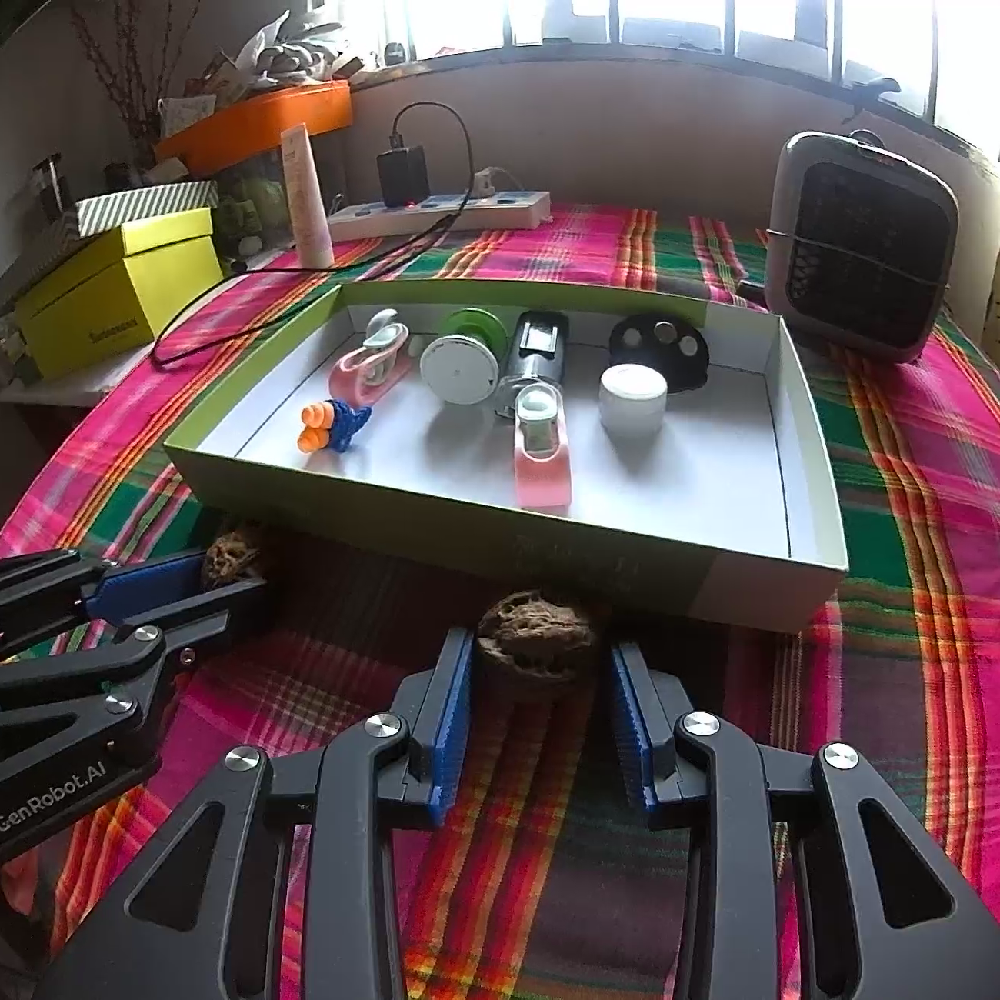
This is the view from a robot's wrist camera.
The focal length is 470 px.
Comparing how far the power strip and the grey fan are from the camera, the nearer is the grey fan.
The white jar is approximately 0.026 m in width.
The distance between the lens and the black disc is 0.198 m.
